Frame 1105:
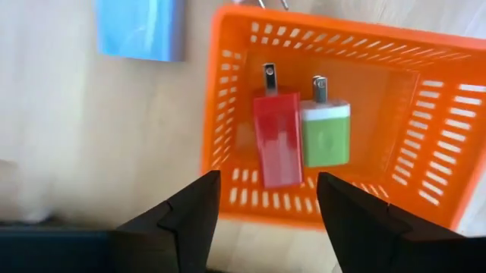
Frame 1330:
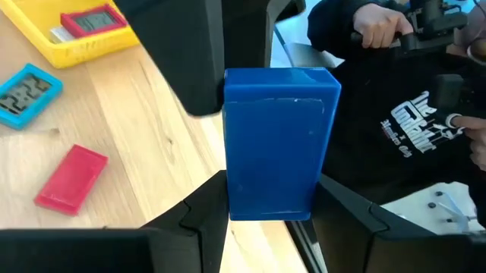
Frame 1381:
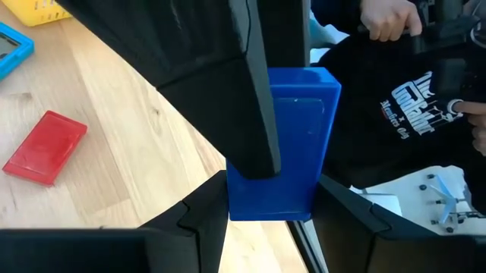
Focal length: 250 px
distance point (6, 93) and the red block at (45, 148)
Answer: 2.6 in
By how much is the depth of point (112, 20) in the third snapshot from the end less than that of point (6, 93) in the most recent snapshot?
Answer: 3.2 in
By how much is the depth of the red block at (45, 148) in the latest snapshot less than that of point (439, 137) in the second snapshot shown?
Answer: 10.2 in
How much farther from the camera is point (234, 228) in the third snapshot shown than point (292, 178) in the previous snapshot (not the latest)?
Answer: 8.9 in
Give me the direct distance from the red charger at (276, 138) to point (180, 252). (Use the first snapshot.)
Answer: 3.6 in
